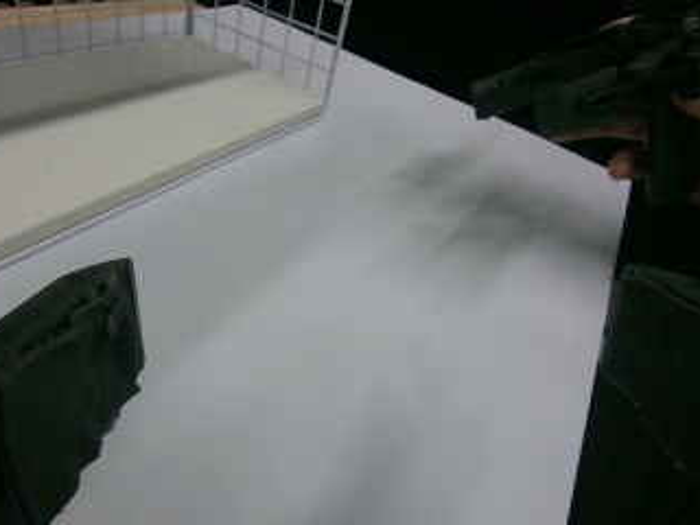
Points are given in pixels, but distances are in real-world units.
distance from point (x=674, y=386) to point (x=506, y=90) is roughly 11 in
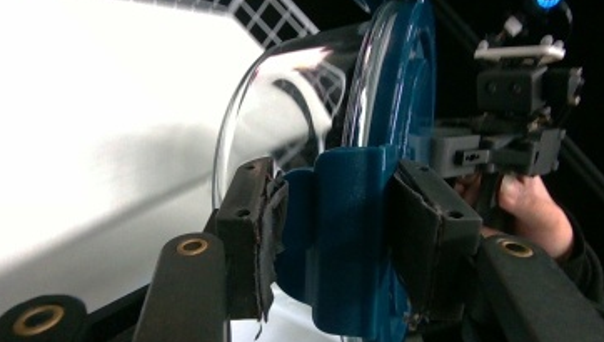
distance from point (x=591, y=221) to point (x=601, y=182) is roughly 4 in
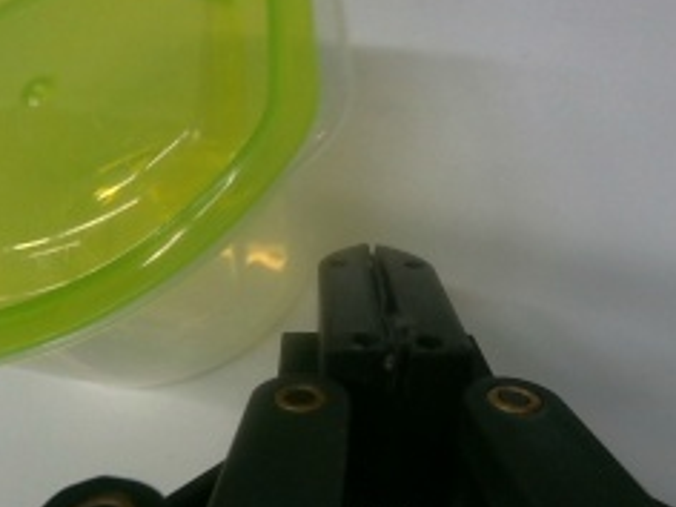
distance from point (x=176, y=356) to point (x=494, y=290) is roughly 3 in
